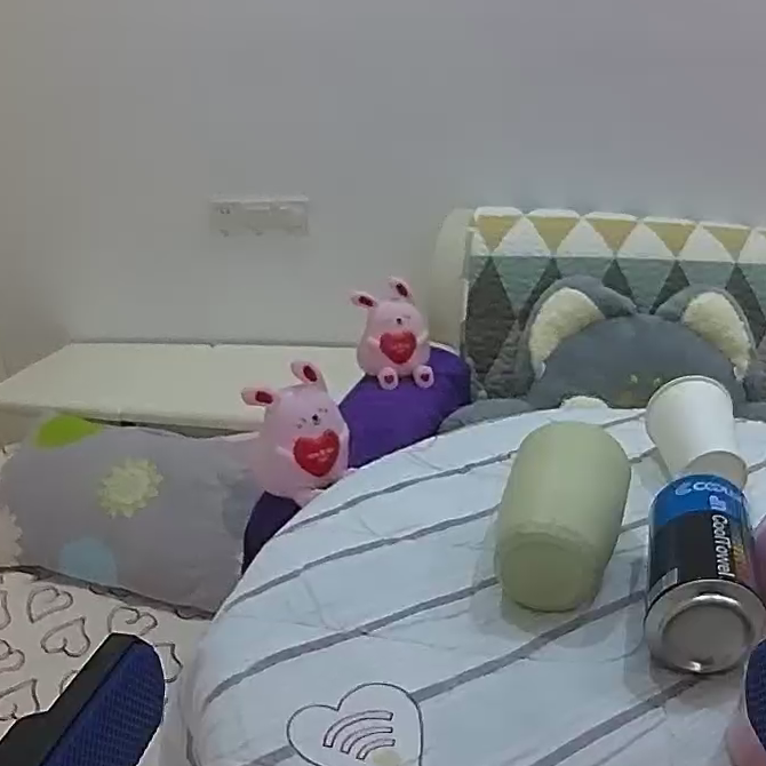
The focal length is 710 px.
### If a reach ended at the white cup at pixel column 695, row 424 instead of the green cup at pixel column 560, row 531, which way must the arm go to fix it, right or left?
left

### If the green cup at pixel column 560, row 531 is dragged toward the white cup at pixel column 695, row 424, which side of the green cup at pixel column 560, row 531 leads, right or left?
right

